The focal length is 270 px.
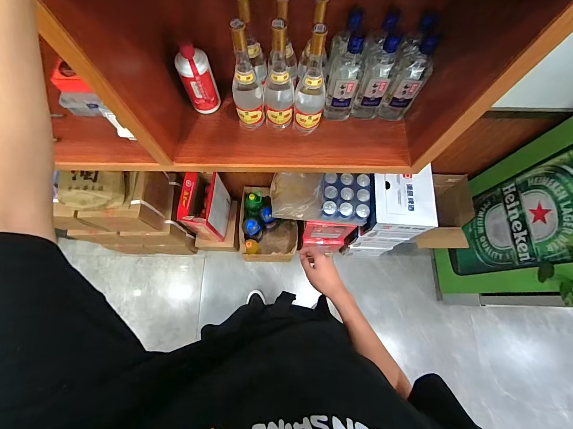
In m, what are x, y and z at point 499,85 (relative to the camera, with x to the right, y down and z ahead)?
(0.338, -0.205, 0.428)

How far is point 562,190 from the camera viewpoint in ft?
2.892

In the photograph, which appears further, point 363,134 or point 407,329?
point 407,329

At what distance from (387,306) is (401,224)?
0.806 m

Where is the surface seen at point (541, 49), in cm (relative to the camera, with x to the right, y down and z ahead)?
(34.2, -22.2, 36.3)

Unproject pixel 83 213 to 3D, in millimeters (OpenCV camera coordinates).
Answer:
(-756, -4, 1004)

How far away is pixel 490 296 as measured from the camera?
1208 mm

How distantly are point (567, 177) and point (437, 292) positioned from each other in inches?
38.27

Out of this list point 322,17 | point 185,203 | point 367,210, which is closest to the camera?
point 322,17

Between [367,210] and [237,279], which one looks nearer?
[367,210]

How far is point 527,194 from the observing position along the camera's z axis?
1.009m

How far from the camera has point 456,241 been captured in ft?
4.572

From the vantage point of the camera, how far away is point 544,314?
1443 mm

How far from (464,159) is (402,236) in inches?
19.57

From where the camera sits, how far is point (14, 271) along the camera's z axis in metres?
0.231

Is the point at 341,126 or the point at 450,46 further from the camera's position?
the point at 341,126

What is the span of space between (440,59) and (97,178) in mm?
1094

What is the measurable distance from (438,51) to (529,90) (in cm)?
71.1

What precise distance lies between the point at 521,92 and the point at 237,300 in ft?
5.344

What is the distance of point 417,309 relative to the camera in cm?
162.4

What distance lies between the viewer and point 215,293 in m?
1.613

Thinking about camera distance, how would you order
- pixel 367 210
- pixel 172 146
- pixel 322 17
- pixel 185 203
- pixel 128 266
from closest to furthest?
pixel 322 17 < pixel 172 146 < pixel 367 210 < pixel 185 203 < pixel 128 266

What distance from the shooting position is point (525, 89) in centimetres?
101.0
